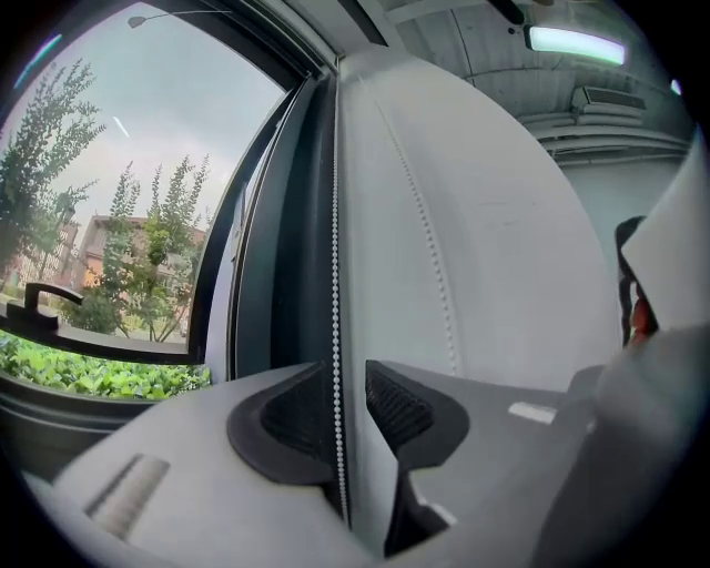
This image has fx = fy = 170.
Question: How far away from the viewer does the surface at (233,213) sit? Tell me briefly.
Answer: The z-distance from the camera to the surface at (233,213) is 264 mm.

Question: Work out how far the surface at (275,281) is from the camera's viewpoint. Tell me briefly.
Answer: The surface at (275,281) lies at roughly 147 mm from the camera.

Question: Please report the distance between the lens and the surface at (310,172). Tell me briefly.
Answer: The z-distance from the camera to the surface at (310,172) is 179 mm.

